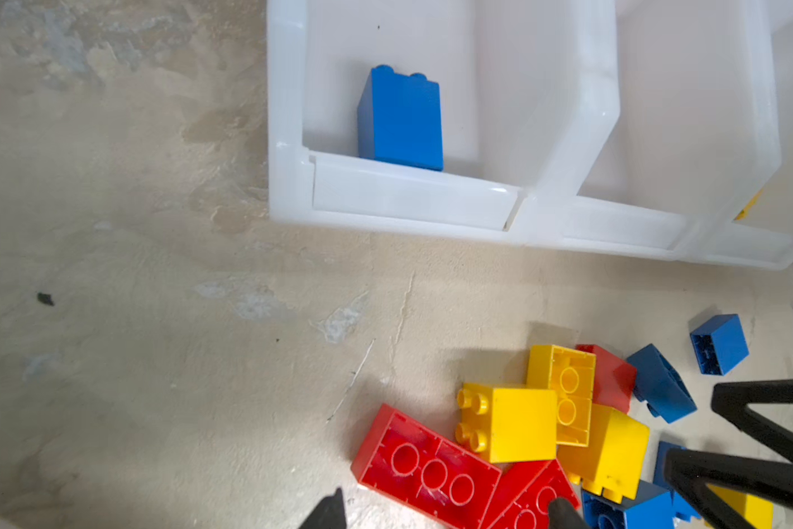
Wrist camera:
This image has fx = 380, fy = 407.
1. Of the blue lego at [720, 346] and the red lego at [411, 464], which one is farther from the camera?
The blue lego
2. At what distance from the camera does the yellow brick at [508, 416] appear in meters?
0.181 m
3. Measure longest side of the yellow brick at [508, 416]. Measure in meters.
0.048 m
